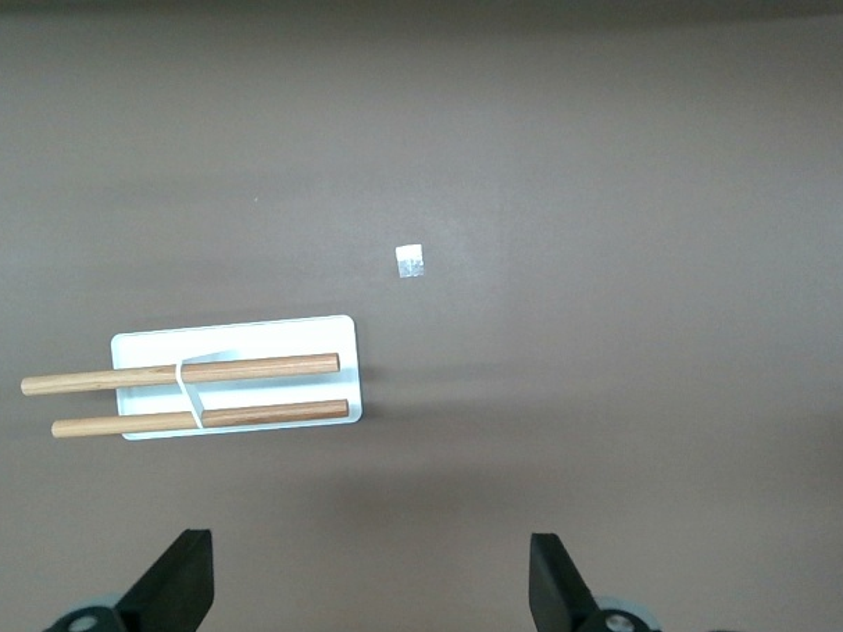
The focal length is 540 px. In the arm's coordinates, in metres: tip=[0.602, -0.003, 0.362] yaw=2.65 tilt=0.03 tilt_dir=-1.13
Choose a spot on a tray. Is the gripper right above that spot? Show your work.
Tray: at (236, 334)
Where the gripper would land: (405, 374)
Offset right in the image ≈ -0.165 m
Offset up in the image ≈ 0.043 m
Image right, in the arm's axes = (cos(yaw), sin(yaw)) = (cos(2.65), sin(2.65)) = (-0.882, 0.472)
Image up, in the arm's axes = (-sin(yaw), cos(yaw)) = (-0.472, -0.882)
Move = offset right · image right + offset up · image up = -0.165 · (-0.882, 0.472) + 0.043 · (-0.472, -0.882) = (0.125, -0.116) m
Goal = tip + move = (0.602, -0.003) + (0.125, -0.116) = (0.727, -0.119) m
Length of the move = √(0.125² + (-0.116)²) = 0.171 m
Lined up (within 0.02 m)? 0.171 ≥ 0.02, so no
